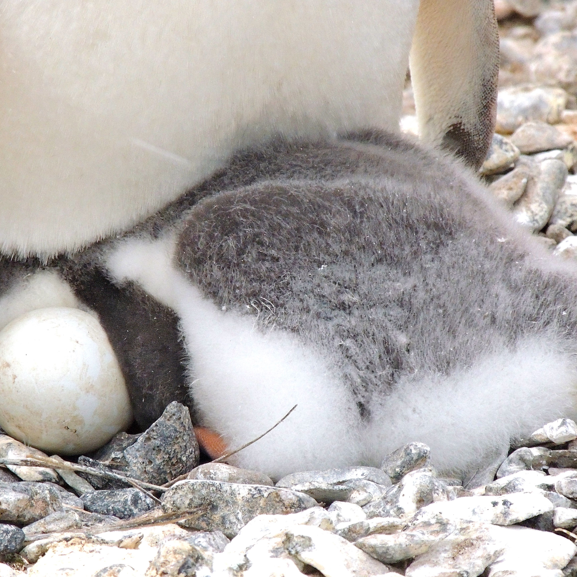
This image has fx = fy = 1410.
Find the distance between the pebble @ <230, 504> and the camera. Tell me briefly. 50.2cm.
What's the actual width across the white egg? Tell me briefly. Maybe 5.7cm.
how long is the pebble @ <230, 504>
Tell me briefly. It's about 5.6cm long.
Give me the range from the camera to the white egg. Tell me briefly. Somewhere near 57.9cm.
